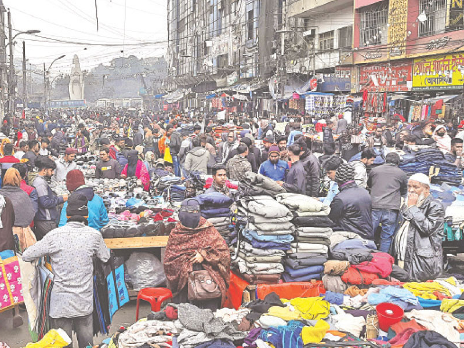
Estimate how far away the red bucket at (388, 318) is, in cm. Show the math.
Edge pixels: (387, 302), (387, 331)
Physical size ≈ 25.1 cm
Size in the image = 331 − 302 = 29 px
Focal length ≈ 550 px
Distance = focal length × physical size ÷ size in the image = 550 × 25.1 ÷ 29 = 476.0 cm
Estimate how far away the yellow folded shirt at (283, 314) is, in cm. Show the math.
Edge pixels: (265, 313), (299, 314)
Physical size ≈ 29.6 cm
Size in the image = √((299 − 265)² + (314 − 313)²) = 34 px
Distance = focal length × physical size ÷ size in the image = 550 × 29.6 ÷ 34 = 478.8 cm
